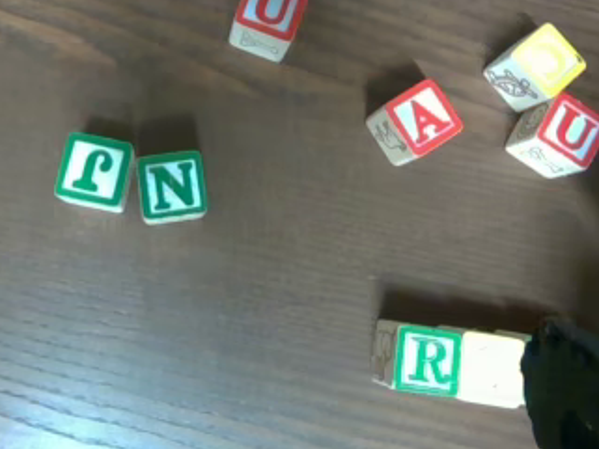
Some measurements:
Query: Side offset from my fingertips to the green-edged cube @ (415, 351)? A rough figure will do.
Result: right 9 centimeters
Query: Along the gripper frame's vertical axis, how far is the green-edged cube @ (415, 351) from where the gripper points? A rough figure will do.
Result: down 13 centimeters
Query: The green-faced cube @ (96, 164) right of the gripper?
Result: no
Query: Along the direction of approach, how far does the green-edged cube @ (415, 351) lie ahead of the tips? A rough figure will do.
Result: 13 centimeters
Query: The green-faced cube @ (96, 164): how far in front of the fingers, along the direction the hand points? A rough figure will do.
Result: 17 centimeters
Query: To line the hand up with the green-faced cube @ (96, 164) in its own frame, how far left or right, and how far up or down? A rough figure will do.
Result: left 6 centimeters / down 6 centimeters
